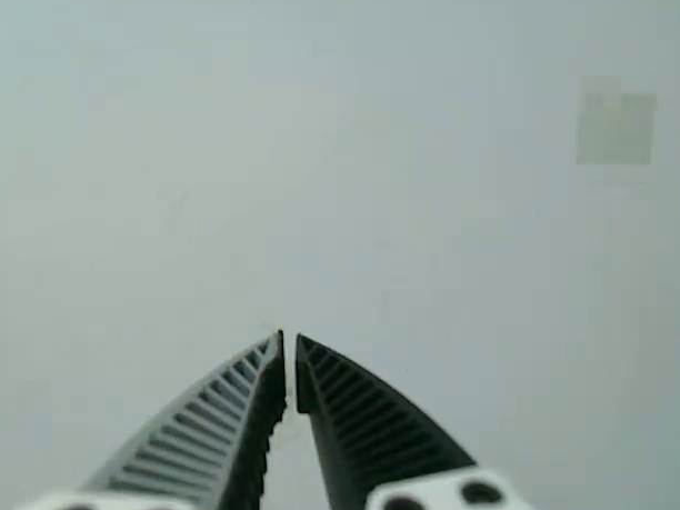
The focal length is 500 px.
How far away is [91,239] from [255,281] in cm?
12.9

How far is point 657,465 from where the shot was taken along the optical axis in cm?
43.5

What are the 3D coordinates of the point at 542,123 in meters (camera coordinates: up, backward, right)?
(0.100, -0.387, 0.155)

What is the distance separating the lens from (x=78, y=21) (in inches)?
14.32

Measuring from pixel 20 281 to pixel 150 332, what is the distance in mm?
106

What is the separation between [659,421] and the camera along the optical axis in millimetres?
428

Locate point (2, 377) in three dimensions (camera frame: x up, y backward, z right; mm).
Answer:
(-98, -403, -271)

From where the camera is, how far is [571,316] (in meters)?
0.411

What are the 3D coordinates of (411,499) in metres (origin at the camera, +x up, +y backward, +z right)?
(-0.035, -0.072, 0.010)

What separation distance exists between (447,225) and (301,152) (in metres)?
0.127

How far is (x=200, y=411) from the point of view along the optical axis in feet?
0.313

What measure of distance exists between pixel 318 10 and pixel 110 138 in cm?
18.1

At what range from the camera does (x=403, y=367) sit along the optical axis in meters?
0.415

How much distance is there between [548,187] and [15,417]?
467 millimetres

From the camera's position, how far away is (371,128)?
0.383m

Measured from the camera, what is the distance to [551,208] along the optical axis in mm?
397

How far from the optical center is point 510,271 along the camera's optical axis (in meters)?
0.404

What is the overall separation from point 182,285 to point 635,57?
1.272 feet
